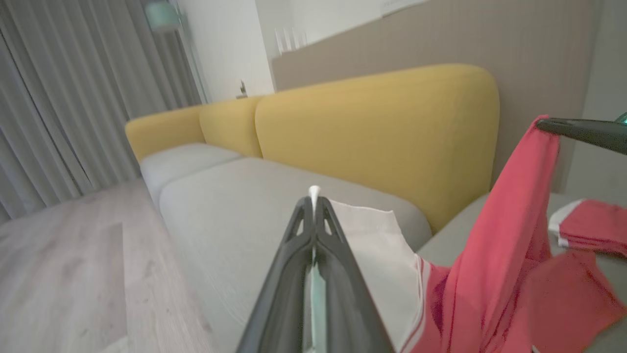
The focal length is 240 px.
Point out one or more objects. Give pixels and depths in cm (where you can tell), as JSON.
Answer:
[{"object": "rounded mustard-yellow upholstered backrest", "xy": [377, 137], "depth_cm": 75.7}, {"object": "red-and-white soft fabric garment", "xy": [494, 255]}]

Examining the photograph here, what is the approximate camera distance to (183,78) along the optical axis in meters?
2.979

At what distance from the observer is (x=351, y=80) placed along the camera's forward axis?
90.0 cm

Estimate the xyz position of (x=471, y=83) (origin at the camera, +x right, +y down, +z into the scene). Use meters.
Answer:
(0.402, -0.262, 0.593)

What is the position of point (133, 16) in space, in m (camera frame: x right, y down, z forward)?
(-1.991, -1.889, 2.529)

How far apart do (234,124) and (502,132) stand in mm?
1462

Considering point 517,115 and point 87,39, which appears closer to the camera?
point 517,115

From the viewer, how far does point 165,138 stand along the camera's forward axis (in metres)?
2.239

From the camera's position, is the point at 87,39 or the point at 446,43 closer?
the point at 446,43

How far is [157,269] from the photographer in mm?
1134

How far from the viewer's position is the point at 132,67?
8.607 ft

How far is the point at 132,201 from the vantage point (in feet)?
6.896

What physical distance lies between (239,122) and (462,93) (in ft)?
4.313

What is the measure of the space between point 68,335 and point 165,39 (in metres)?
3.126

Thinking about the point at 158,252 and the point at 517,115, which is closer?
the point at 517,115

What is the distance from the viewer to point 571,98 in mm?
601

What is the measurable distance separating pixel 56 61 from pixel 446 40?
3420mm

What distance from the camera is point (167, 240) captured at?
137.8 centimetres
